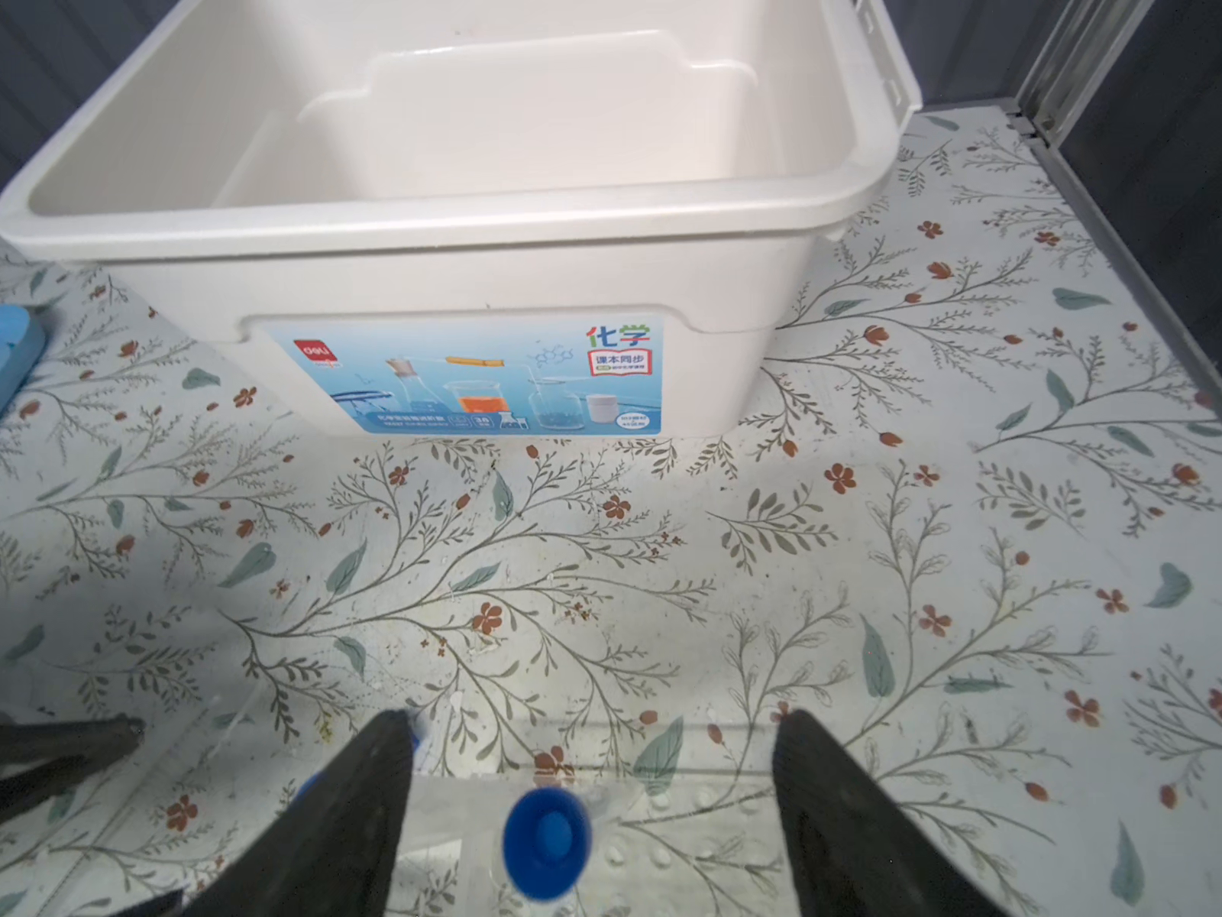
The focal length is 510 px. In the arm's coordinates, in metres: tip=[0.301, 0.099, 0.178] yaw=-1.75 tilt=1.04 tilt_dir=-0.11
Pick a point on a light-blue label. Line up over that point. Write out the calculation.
Light-blue label: pixel (467, 380)
Where the gripper would land: (628, 774)
Gap right in the image ≈ -0.070 m
Gap up in the image ≈ 0.158 m
Image right, in the arm's axes = (cos(yaw), sin(yaw)) = (cos(-1.75), sin(-1.75)) = (-0.178, -0.984)
Image up, in the arm's axes = (-sin(yaw), cos(yaw)) = (0.984, -0.178)
Move = gap right · image right + gap up · image up = -0.070 · (-0.178, -0.984) + 0.158 · (0.984, -0.178) = (0.168, 0.041) m
Goal = tip + move = (0.301, 0.099) + (0.168, 0.041) = (0.469, 0.140) m
Length of the move = √(0.168² + 0.041²) = 0.173 m
Lined up to begin with (within 0.02 m)? 0.173 ≥ 0.02, so no
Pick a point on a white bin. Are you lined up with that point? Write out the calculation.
White bin: pixel (444, 238)
Where the gripper would land: (628, 774)
Gap right in the image ≈ -0.046 m
Gap up in the image ≈ 0.134 m
Image right, in the arm's axes = (cos(yaw), sin(yaw)) = (cos(-1.75), sin(-1.75)) = (-0.178, -0.984)
Image up, in the arm's axes = (-sin(yaw), cos(yaw)) = (0.984, -0.178)
Move = gap right · image right + gap up · image up = -0.046 · (-0.178, -0.984) + 0.134 · (0.984, -0.178) = (0.140, 0.021) m
Goal = tip + move = (0.301, 0.099) + (0.140, 0.021) = (0.441, 0.120) m
Length of the move = √(0.140² + 0.021²) = 0.142 m
Lined up (within 0.02 m)? 0.142 ≥ 0.02, so no
